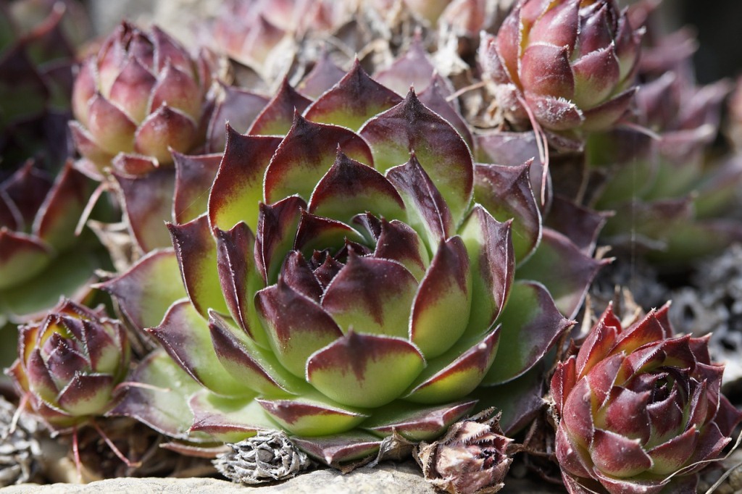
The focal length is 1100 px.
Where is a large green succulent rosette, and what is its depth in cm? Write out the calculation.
Location: (335, 279)
Opposite edges: (117, 408), (535, 212)
Apparent size = √((535 − 117)² + (408 − 212)²) = 462 px
Real size ≈ 7.4 cm
Distance = focal length × real size / apparent size = 1100 × 7.4 / 462 = 17.6 cm
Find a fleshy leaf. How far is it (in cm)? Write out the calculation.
Location: (427, 149)
Opposite edges: (382, 114), (471, 190)
Apparent size = √((471 − 382)² + (190 − 114)²) = 117 px
Real size ≈ 1.9 cm
Distance = focal length × real size / apparent size = 1100 × 1.9 / 117 = 17.9 cm
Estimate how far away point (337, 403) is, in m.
0.17
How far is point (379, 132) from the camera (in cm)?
18.0
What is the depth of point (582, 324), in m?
0.19
